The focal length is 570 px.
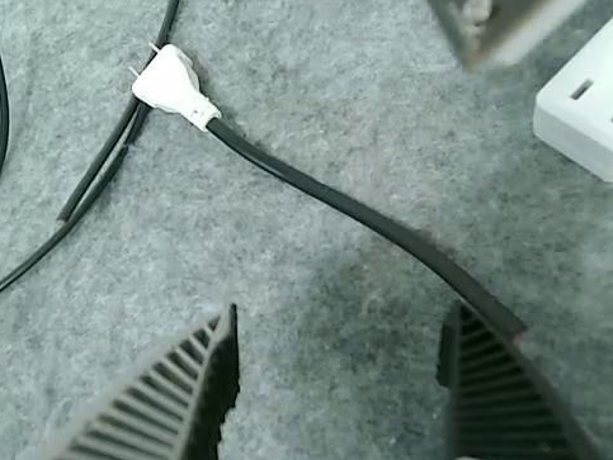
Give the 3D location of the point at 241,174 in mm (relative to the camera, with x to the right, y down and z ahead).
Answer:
(-20, -17, 177)

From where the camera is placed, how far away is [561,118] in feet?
0.45

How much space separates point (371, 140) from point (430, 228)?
33 millimetres

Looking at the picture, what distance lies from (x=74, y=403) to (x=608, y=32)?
0.576 ft

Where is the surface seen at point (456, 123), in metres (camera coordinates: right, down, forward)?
(0.042, -0.030, 0.160)

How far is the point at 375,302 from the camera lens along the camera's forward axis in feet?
0.49

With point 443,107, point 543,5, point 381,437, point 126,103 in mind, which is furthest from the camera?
point 126,103

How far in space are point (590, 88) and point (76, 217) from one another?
156mm

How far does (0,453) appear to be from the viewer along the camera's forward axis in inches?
6.80

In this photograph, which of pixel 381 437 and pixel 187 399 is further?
pixel 381 437

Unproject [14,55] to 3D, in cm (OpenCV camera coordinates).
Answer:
(-12.0, -7.2, 23.3)

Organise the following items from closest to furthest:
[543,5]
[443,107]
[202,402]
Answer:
1. [543,5]
2. [202,402]
3. [443,107]

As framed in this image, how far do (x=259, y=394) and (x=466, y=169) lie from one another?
8.2 cm

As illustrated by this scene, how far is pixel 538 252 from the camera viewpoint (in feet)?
0.47

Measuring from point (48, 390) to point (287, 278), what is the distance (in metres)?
0.08

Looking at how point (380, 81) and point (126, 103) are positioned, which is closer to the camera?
point (380, 81)

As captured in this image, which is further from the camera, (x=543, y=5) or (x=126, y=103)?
(x=126, y=103)

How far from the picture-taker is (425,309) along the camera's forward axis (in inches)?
5.75

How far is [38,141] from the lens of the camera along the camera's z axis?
21.2 cm

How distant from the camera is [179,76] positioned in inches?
7.23

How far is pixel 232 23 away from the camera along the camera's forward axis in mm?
199

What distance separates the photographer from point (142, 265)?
0.18m

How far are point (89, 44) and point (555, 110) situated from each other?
0.559 ft
